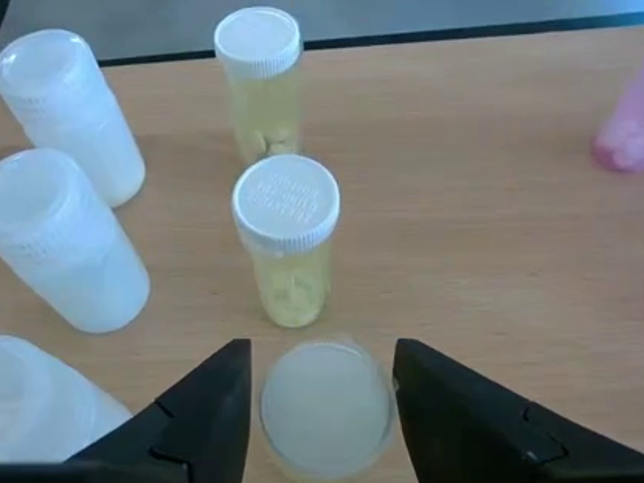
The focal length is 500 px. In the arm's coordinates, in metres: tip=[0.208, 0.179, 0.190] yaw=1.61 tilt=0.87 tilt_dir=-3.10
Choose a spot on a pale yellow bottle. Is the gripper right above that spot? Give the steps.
Pale yellow bottle: at (320, 413)
Going straight down, the gripper lands at: (320, 367)
Offset right in the picture ≈ -0.001 m
Offset up in the picture ≈ -0.012 m
Picture right, in the arm's axes = (cos(yaw), sin(yaw)) = (cos(1.61), sin(1.61)) = (-0.039, 0.999)
Picture up, in the arm's axes = (-sin(yaw), cos(yaw)) = (-0.999, -0.039)
Move = offset right * picture right + offset up * picture up = -0.001 * (-0.039, 0.999) + (-0.012) * (-0.999, -0.039) = (0.012, -0.001) m
Target = tip + move = (0.208, 0.179) + (0.012, -0.001) = (0.220, 0.178) m
Distance to move = sqrt(0.012^2 + (-0.001)^2) = 0.012 m
Lined up (within 0.02 m)? 0.012 < 0.02, so yes
